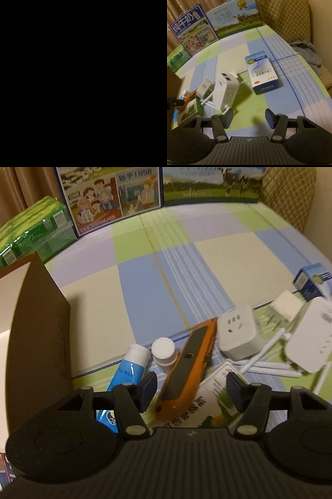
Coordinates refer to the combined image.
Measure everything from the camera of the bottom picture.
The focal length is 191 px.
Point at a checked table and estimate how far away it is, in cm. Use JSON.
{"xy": [222, 256], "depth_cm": 32.3}
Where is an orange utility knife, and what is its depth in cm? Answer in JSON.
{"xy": [186, 366], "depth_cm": 18.7}
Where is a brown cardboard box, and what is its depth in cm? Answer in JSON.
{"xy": [38, 325], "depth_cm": 15.5}
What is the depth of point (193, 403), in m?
0.177
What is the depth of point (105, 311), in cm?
25.9
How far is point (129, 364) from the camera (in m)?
0.202
